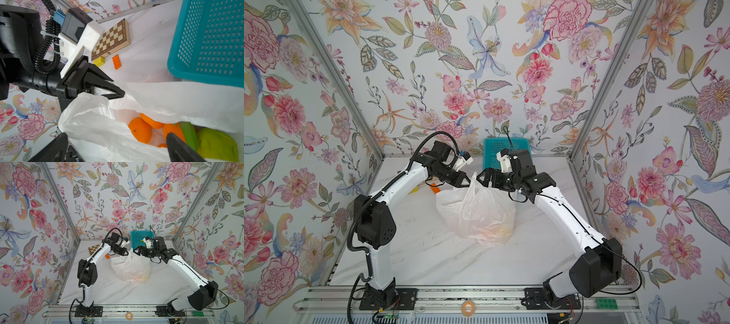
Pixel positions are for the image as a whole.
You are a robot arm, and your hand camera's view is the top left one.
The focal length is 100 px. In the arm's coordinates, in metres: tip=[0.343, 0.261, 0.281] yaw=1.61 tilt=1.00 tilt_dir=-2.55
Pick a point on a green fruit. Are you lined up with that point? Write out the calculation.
Green fruit: at (216, 143)
Where the gripper would land, going straight down: (169, 125)
Offset right in the image ≈ 0.081 m
Offset up in the image ≈ -0.031 m
Image right, in the arm's axes = (cos(yaw), sin(yaw)) = (cos(1.61), sin(1.61)) = (-0.039, 0.999)
Image up, in the arm's axes = (-sin(yaw), cos(yaw)) = (-0.999, -0.039)
Move = offset right · image right + offset up · image up = 0.081 · (-0.039, 0.999) + (-0.031) · (-0.999, -0.039) = (0.028, 0.082) m
Goal = tip + move = (0.343, 0.261) + (0.028, 0.082) = (0.371, 0.343) m
Length of the move = √(0.028² + 0.082²) = 0.087 m
Lined up (within 0.02 m)? 0.087 ≥ 0.02, so no
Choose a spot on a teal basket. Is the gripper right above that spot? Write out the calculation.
Teal basket: at (217, 42)
Where the gripper would land, going straight down: (169, 125)
Offset right in the image ≈ 0.141 m
Offset up in the image ≈ 0.192 m
Image right, in the arm's axes = (cos(yaw), sin(yaw)) = (cos(1.61), sin(1.61)) = (-0.039, 0.999)
Image up, in the arm's axes = (-sin(yaw), cos(yaw)) = (-0.999, -0.039)
Move = offset right · image right + offset up · image up = 0.141 · (-0.039, 0.999) + 0.192 · (-0.999, -0.039) = (-0.197, 0.133) m
Goal = tip + move = (0.343, 0.261) + (-0.197, 0.133) = (0.146, 0.394) m
Length of the move = √((-0.197)² + 0.133²) = 0.238 m
Lined up (within 0.02 m)? 0.238 ≥ 0.02, so no
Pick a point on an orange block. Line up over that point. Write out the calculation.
Orange block: at (117, 61)
Where the gripper would land, going straight down: (169, 125)
Offset right in the image ≈ -0.189 m
Offset up in the image ≈ 0.252 m
Image right, in the arm's axes = (cos(yaw), sin(yaw)) = (cos(1.61), sin(1.61)) = (-0.039, 0.999)
Image up, in the arm's axes = (-sin(yaw), cos(yaw)) = (-0.999, -0.039)
Move = offset right · image right + offset up · image up = -0.189 · (-0.039, 0.999) + 0.252 · (-0.999, -0.039) = (-0.244, -0.199) m
Goal = tip + move = (0.343, 0.261) + (-0.244, -0.199) = (0.099, 0.062) m
Length of the move = √((-0.244)² + (-0.199)²) = 0.315 m
Already lined up (within 0.02 m)? 0.315 ≥ 0.02, so no
